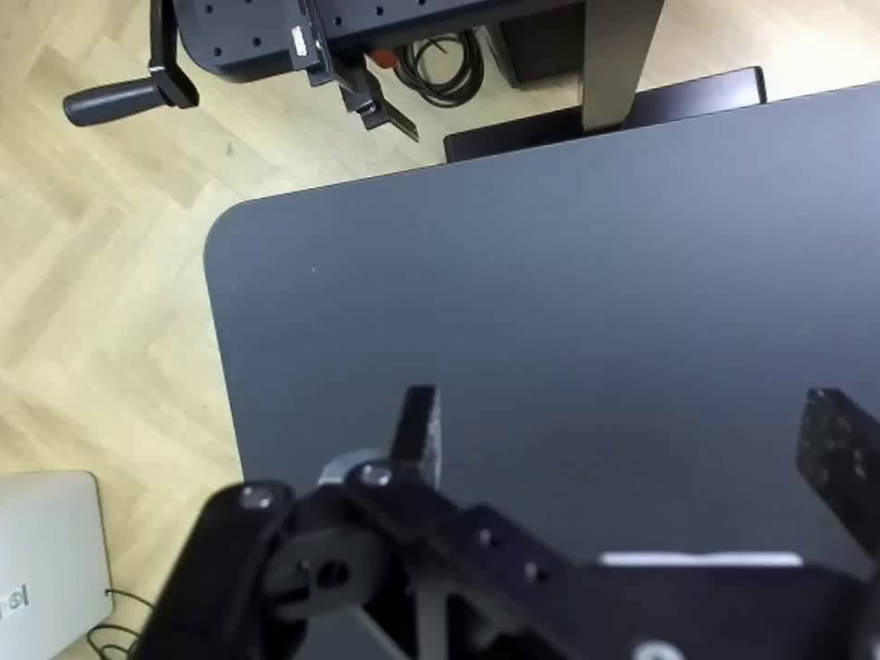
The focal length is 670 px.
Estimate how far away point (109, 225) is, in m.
1.534
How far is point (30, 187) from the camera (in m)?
1.547
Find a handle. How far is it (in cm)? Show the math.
Pixel: (113, 102)
Edges: (65, 113), (159, 90)
Size in the image = sqrt((159 - 65)^2 + (113 - 90)^2) = 97 px
True size ≈ 9.2 cm
Depth = focal length * true size / size in the image = 670 * 9.2 / 97 = 63.5 cm
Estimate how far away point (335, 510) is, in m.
0.113
